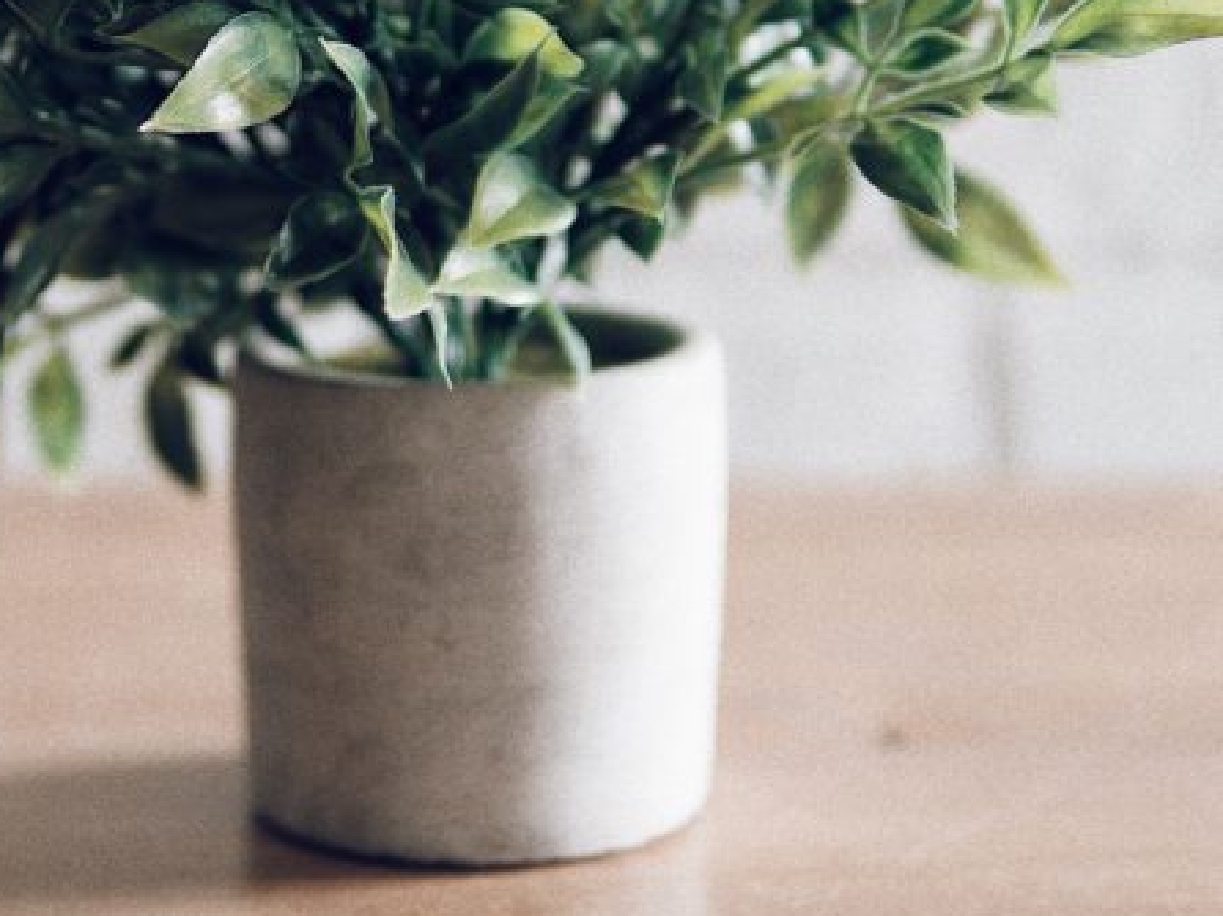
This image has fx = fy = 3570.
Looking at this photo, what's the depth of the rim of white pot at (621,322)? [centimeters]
80.4 cm or so.
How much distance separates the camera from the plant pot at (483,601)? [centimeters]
Maybe 73.5 cm.
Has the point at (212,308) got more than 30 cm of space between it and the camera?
Yes.
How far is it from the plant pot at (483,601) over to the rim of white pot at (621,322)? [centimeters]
Around 9.5 cm.
